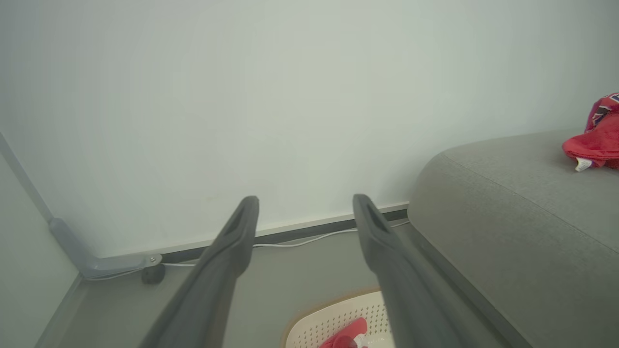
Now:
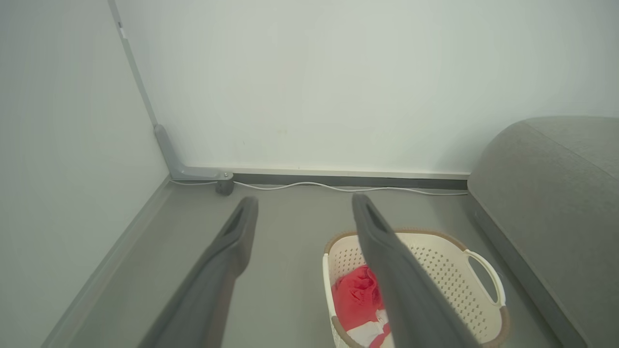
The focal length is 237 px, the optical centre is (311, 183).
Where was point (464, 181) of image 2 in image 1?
[404, 211]
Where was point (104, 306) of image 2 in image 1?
out of view
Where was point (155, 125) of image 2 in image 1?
[50, 221]
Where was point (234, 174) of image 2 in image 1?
[163, 255]
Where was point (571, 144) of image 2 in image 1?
[490, 174]
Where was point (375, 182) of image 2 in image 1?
[323, 229]
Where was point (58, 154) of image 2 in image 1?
out of view
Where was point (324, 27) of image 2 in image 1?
[237, 90]
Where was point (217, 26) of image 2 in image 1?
[113, 101]
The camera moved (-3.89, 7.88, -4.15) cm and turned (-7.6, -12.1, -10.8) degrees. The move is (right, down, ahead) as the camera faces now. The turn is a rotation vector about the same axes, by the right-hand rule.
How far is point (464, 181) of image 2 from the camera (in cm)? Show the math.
Same point in image 1: (404, 211)
Lens distortion: small
Without the rotation = (404, 211) rotated by (7.6, 12.1, 10.8) degrees = (461, 204)
Parallax in y = 204 − 181 = 23 px
Pixels from centre = 204 − 183 = 21 px
Depth = (focal length × move down − pixels from centre × move ahead) / parallax = (237 × 7.88 − 21 × (-4.15)) / 23 = (1867.56 − (-87.15)) / 23 = 1954.71 / 23 = 85.0 cm
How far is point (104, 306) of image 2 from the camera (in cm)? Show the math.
Same point in image 1: out of view, so can't triangulate
Depth ≈ 51.7 cm
